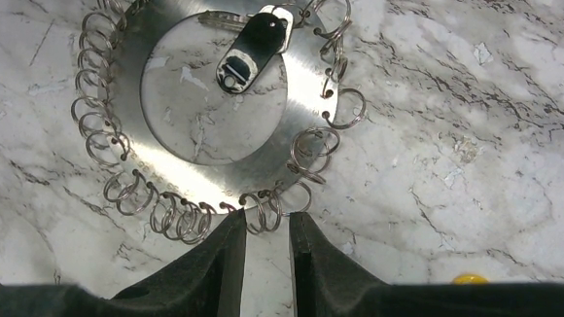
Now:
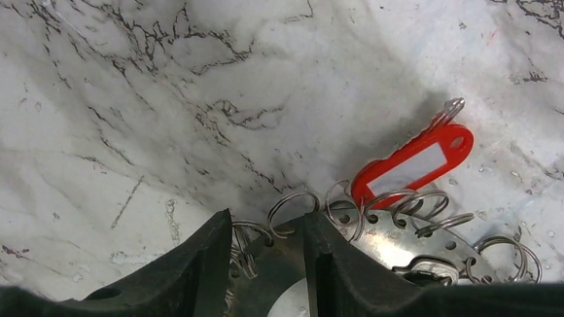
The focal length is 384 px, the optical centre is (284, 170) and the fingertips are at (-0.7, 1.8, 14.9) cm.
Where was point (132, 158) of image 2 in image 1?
[47, 8]
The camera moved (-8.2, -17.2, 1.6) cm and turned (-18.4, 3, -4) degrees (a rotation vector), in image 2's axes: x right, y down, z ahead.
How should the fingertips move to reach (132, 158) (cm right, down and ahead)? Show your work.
Match in image 1: (47, 8)
Lens distortion: small
Corrected for the turn = (47, 8) rotated by (18.4, -3, 4) degrees = (-24, -203)
Disparity in y = -203 - 158 = -361 px
Pixels from centre = -203 - 170 = -373 px
Depth = (focal length * move down - pixels from centre * move ahead) / disparity = (384 * (-17.2) - (-373) * 1.6) / (-361) = (-6604.8 - (-596.8)) / (-361) = -6008 / (-361) = 16.6 cm
Right of the camera = (x - centre x) * depth / focal length = (132 - 284) * 16.6 / 384 = -6.6 cm
Down from the camera = (y - centre y) * depth / focal length = (158 - 170) * 16.6 / 384 = -0.5 cm
From the fingertips = (right, down, depth) - fingertips = (-6.6, -0.5, 16.6) - (-0.7, 1.8, 14.9) = (-5.9, -2.3, 1.7) cm
Is that point where the fingertips would close? no
